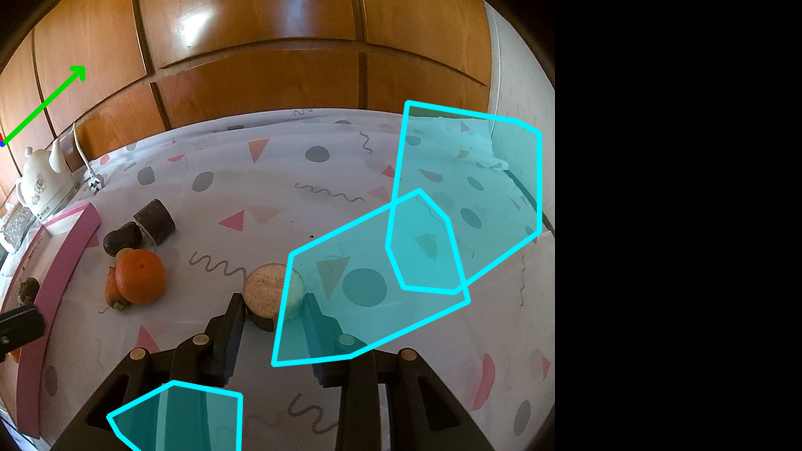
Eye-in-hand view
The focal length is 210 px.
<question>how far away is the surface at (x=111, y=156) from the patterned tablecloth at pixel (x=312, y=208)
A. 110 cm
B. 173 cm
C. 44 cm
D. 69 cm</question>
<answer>C</answer>
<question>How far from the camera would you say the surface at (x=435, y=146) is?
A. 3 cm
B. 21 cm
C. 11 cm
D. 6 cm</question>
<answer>B</answer>
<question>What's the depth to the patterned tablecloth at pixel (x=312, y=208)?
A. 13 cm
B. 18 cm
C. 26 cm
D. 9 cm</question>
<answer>B</answer>
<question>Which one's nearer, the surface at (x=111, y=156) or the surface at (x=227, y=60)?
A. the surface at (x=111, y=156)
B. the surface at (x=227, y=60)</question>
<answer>B</answer>
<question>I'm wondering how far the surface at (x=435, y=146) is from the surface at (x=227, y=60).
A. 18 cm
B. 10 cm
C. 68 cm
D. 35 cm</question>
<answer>D</answer>
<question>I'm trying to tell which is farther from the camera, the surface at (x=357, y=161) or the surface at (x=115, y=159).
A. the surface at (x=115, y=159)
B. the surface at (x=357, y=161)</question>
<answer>A</answer>
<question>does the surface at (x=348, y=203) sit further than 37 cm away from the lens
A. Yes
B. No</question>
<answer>B</answer>
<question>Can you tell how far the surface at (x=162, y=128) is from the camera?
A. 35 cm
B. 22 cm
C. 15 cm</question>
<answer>A</answer>
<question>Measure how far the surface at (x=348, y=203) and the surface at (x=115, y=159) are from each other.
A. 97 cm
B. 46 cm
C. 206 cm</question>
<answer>B</answer>
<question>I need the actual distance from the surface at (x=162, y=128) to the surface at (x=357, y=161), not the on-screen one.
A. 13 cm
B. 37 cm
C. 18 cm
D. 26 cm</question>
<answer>B</answer>
